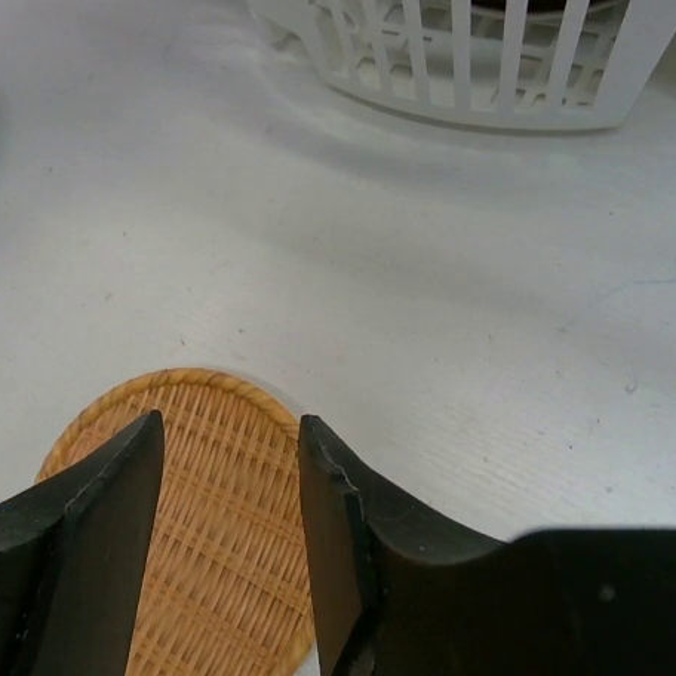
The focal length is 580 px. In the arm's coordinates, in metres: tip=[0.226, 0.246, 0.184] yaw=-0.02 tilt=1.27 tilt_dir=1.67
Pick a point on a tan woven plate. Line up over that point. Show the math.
Tan woven plate: pixel (226, 614)
Spot straight below the gripper: (348, 505)
Error right in the picture ≈ -0.060 m
Error up in the picture ≈ -0.052 m
Picture right, in the arm's axes = (cos(yaw), sin(yaw)) = (cos(-0.02), sin(-0.02)) = (1.000, -0.020)
Picture up, in the arm's axes = (-sin(yaw), cos(yaw)) = (0.020, 1.000)
Move = error right × picture right + error up × picture up = -0.060 × (1.000, -0.020) + (-0.052) × (0.020, 1.000) = (-0.061, -0.051) m
Target = tip + move = (0.226, 0.246) + (-0.061, -0.051) = (0.165, 0.195) m
Length of the move = √((-0.061)² + (-0.051)²) = 0.080 m
Lined up to begin with (within 0.02 m)? 0.080 ≥ 0.02, so no
